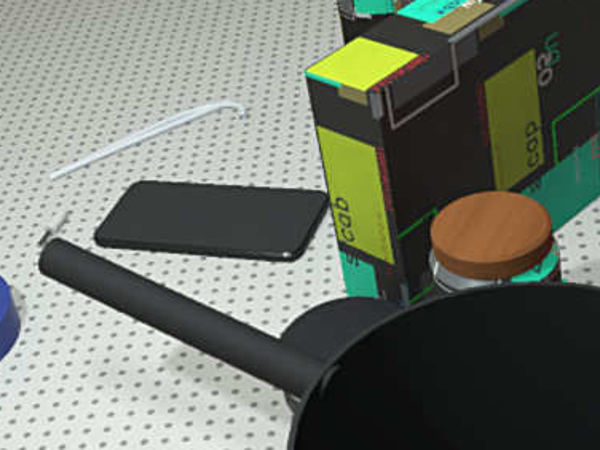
A string stretched from the spot at pixel [503, 117] to the phone at [214, 221] would measure twenty-four centimetres.
The distance between the camera and the phone at [214, 221] comes out to ninety-two centimetres.
From where the picture was taken, the spot at pixel [565, 55] is about eighty centimetres away.
In this image, the depth of the spot at pixel [463, 166] is roughly seventy-seven centimetres.
The photo places the spot at pixel [355, 171] at a depth of seventy-four centimetres.
The distance between the camera and the spot at pixel [374, 371] comes out to sixty-four centimetres.
From the lens, the spot at pixel [169, 251] is about ninety-one centimetres away.
